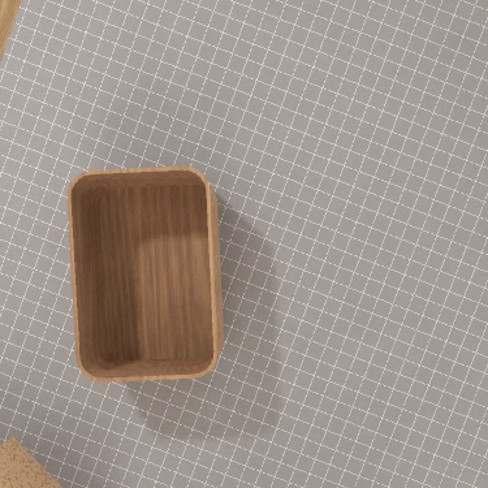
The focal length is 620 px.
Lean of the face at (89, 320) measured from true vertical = 0 deg
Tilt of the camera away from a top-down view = 2 deg
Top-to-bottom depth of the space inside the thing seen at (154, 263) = 7.9 cm
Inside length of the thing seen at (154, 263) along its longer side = 14.1 cm
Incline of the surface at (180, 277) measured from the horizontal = 0 deg
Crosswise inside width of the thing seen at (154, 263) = 9.3 cm
